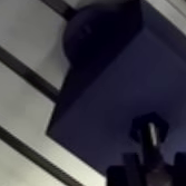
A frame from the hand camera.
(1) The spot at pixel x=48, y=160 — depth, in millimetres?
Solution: 314 millimetres
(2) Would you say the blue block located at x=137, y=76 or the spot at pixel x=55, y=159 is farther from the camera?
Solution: The spot at pixel x=55, y=159
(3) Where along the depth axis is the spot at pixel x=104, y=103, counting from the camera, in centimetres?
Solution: 20.5 centimetres
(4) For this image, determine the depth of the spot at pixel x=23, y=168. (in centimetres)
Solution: 31.3 centimetres
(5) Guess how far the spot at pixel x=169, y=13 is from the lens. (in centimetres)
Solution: 25.6 centimetres
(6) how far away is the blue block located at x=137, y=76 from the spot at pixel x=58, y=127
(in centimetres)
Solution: 4.8 centimetres
